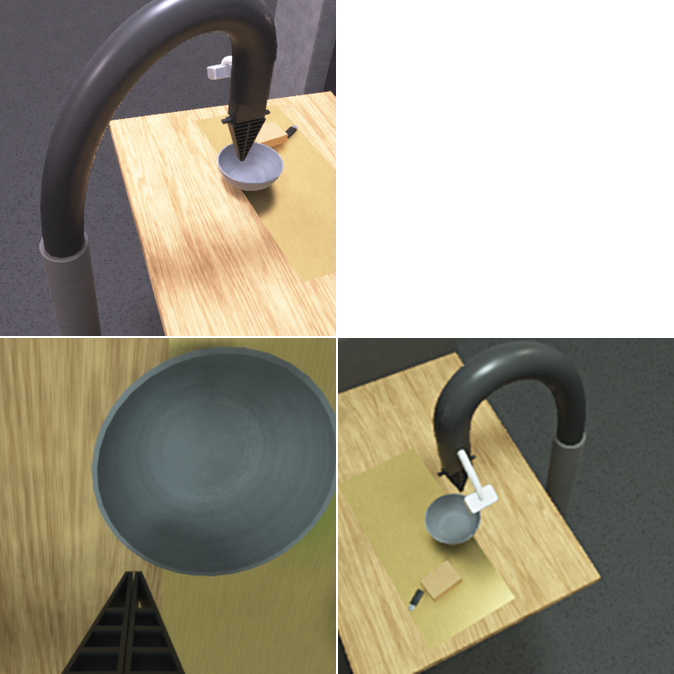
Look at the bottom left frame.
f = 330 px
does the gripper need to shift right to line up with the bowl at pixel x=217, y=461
Yes
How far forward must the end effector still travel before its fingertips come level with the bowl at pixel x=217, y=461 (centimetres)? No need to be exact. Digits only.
9
